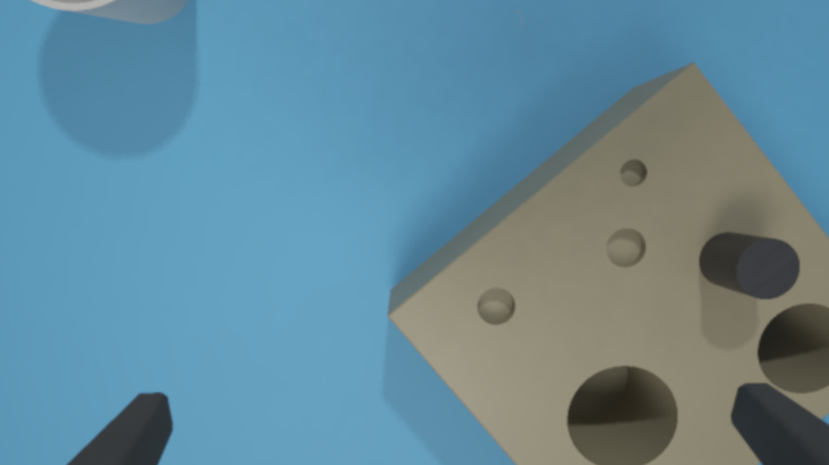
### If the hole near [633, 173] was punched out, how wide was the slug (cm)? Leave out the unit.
0.8

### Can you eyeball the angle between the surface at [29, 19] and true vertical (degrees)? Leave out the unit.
90

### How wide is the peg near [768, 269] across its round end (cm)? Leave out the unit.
1.6

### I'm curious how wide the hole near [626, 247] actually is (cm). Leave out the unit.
1.1

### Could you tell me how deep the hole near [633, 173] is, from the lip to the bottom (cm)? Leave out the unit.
0.4

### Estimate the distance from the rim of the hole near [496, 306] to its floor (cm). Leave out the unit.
0.6

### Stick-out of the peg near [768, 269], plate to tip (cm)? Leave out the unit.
2.1

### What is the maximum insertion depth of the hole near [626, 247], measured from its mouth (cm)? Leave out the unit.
0.4

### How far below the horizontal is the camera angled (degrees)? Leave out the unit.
85

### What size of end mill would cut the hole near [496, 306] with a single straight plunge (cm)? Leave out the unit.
1.1

